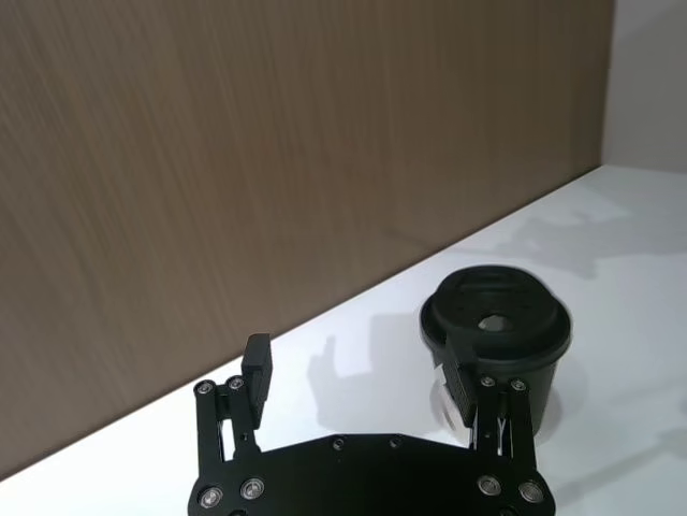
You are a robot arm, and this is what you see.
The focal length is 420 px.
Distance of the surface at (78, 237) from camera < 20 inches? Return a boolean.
true
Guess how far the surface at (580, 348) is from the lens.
12.8 inches
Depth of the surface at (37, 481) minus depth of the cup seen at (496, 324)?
3.1 inches
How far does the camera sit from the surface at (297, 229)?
15.9 inches
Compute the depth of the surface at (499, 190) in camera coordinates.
21.0 inches
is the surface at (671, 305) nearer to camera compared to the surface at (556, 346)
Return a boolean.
false
